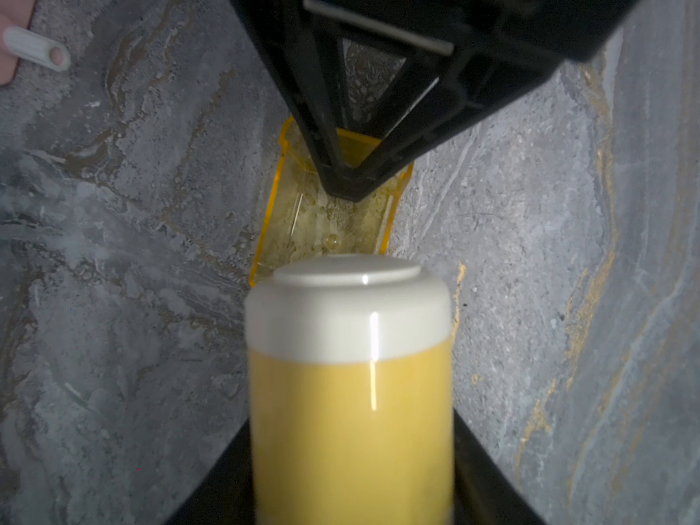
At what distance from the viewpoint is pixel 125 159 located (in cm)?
13.4

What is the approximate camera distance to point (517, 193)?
12.3 cm

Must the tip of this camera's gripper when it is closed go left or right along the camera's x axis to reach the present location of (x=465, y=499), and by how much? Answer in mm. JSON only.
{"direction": "right", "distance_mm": 24}

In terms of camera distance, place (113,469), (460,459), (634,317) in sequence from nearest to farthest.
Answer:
1. (460,459)
2. (634,317)
3. (113,469)

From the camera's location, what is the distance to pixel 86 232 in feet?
0.453

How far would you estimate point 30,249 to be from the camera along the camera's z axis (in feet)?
0.462

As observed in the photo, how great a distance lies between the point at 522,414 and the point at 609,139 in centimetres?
11.7

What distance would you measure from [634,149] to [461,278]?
8.8 centimetres

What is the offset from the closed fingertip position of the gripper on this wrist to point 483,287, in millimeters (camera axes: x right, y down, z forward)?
(56, -36, 30)

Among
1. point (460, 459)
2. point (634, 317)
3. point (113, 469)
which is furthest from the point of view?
point (113, 469)

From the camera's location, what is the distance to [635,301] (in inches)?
4.85

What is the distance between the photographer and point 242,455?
81 millimetres

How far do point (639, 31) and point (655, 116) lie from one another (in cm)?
3.3

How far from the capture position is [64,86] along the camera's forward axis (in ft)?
0.437

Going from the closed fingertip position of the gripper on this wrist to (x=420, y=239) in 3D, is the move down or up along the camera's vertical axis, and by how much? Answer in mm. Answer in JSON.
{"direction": "up", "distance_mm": 55}

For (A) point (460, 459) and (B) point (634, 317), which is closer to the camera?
(A) point (460, 459)

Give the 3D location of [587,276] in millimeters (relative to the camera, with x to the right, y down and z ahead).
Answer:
(102, 5, 124)

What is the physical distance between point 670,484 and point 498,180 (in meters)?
0.144

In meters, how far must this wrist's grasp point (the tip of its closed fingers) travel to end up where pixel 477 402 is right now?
0.065

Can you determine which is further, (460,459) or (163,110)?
(163,110)

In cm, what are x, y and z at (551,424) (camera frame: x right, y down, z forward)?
(8.8, 6.6, 13.0)

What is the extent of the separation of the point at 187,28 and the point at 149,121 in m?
0.042

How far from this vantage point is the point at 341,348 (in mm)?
58

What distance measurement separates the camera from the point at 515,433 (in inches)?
5.17

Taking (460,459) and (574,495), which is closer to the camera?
(460,459)

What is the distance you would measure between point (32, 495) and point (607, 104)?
0.311 m

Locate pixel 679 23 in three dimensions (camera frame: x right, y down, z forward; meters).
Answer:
(0.137, -0.093, 0.113)
